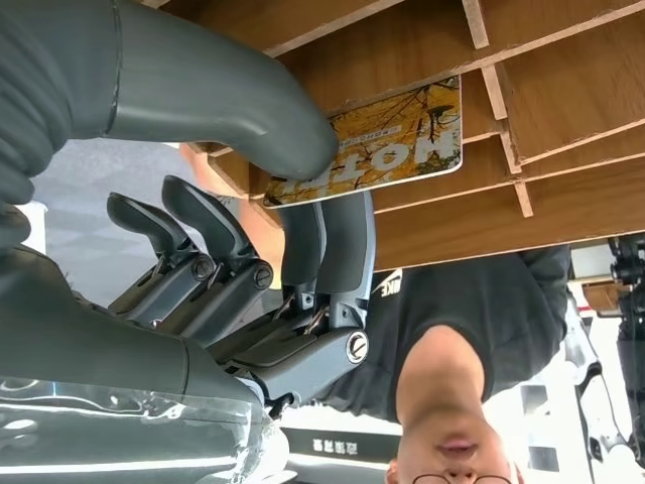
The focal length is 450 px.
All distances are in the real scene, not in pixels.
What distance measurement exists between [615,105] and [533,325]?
691 mm

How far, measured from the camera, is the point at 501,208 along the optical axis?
0.19 m

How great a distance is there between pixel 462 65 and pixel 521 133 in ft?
0.10

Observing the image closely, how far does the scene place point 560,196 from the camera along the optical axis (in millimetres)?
177

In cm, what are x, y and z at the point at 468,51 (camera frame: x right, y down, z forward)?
(3.8, -5.0, 11.7)

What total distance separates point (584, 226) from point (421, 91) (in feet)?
0.30

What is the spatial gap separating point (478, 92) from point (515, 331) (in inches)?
26.68

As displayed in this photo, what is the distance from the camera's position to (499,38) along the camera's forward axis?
11.3 cm

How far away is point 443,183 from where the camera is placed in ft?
0.57

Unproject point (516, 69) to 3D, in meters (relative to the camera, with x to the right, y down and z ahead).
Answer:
(0.059, -0.053, 0.136)

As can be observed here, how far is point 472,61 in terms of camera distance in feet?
0.38

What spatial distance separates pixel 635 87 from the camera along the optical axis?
11.8 cm

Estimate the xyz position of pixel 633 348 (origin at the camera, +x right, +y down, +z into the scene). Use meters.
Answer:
(1.078, 0.369, 1.545)

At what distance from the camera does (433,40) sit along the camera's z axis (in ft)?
0.40

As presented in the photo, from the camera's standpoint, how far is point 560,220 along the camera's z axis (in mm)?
176

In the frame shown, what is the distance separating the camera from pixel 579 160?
146mm

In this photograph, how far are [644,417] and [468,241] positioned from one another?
1.73m

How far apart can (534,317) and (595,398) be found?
1055 mm
